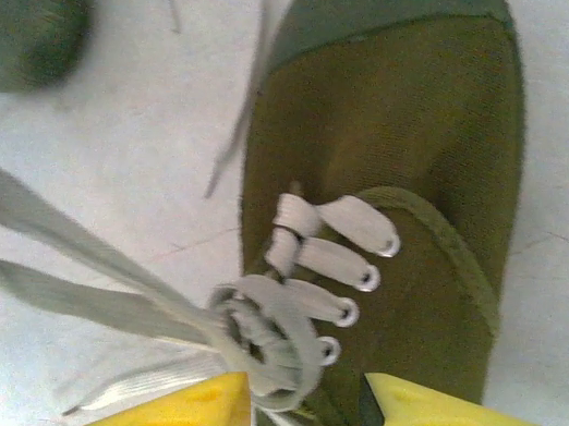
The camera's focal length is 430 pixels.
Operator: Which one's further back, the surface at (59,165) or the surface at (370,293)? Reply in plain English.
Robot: In this photo, of the surface at (59,165) and the surface at (370,293), the more distant one is the surface at (59,165).
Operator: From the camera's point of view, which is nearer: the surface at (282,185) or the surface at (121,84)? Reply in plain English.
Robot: For the surface at (282,185) versus the surface at (121,84), closer to the camera is the surface at (282,185).
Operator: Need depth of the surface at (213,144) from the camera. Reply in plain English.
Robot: The distance from the camera to the surface at (213,144) comes out to 0.218 meters.
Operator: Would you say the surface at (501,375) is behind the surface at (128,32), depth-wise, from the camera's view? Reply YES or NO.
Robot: NO
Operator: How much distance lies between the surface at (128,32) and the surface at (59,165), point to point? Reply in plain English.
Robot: The straight-line distance between the surface at (128,32) and the surface at (59,165) is 0.093 meters.
